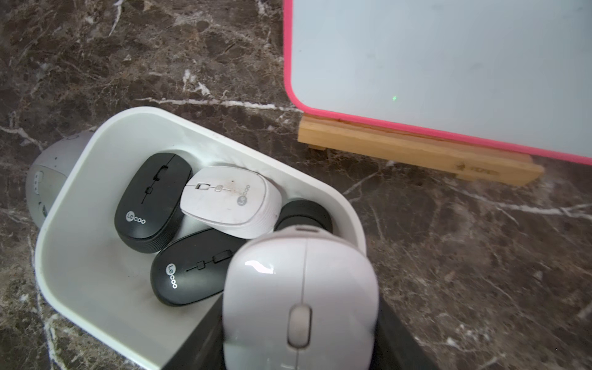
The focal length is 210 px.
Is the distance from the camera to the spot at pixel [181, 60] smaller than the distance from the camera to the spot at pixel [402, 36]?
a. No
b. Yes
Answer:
a
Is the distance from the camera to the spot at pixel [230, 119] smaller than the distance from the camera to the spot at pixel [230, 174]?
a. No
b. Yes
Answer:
a
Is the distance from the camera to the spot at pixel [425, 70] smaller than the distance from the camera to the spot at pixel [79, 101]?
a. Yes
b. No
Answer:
a
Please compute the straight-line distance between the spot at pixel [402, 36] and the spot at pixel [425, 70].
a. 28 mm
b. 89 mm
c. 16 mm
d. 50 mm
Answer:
a
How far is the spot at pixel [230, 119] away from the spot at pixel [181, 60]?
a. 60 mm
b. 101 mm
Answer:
b
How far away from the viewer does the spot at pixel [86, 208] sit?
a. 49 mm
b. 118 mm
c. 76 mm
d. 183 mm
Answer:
d
